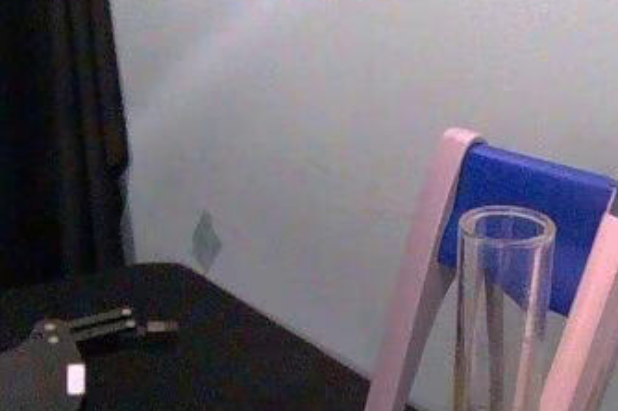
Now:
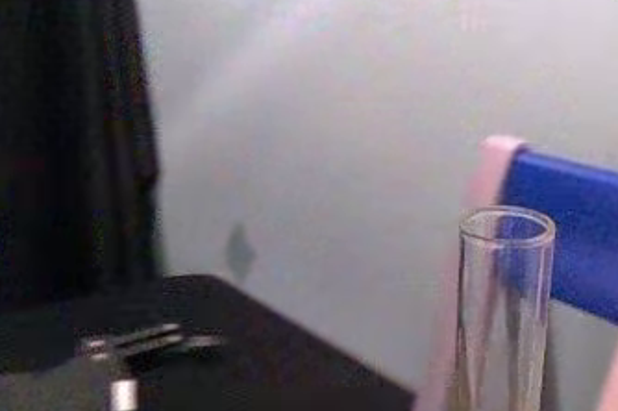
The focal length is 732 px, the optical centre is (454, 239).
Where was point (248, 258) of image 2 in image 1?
[213, 247]
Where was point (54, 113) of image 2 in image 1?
[20, 98]
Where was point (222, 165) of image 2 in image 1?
[190, 154]
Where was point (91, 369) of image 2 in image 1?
[43, 352]
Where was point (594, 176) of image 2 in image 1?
[544, 170]
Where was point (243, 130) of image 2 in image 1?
[210, 119]
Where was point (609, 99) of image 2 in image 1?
[568, 95]
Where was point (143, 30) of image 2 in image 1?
[112, 16]
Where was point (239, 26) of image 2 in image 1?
[208, 15]
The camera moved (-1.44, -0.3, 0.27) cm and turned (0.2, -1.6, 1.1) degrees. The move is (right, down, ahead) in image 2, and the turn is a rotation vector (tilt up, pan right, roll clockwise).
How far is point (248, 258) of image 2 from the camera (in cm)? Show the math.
In image 1: (213, 247)
Lens distortion: small
Corrected for the turn = (213, 247) rotated by (-0.2, 1.6, -1.1) degrees = (236, 254)
Parallax in x = 236 − 248 = -12 px
Pixels from centre = 236 − 454 = -218 px
Depth = (focal length × move right − pixels from centre × move ahead) / parallax = (732 × (-1.44) − (-218) × 0.27) / (-12) = (-1054.08 − (-58.86)) / (-12) = -995.22 / (-12) = 82.9 cm
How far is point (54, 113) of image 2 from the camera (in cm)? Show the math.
In image 1: (20, 98)
Lens distortion: small
Corrected for the turn = (20, 98) rotated by (-0.2, 1.6, -1.1) degrees = (45, 111)
Parallax in x = 45 − 54 = -9 px, too small to triangulate
Depth by eye ≈ 91.5 cm
